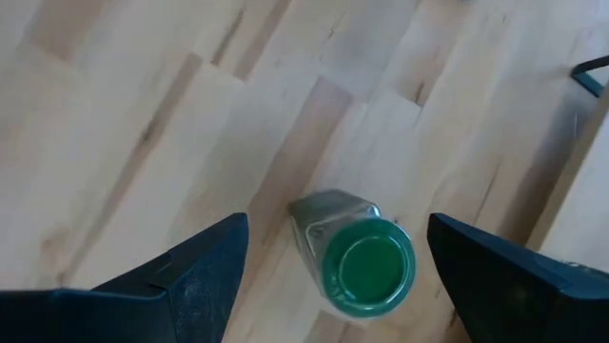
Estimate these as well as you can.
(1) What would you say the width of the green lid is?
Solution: 4.1 centimetres
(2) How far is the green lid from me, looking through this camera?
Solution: 13.2 centimetres
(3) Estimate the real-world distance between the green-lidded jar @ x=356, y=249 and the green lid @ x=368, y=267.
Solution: 1.0 centimetres
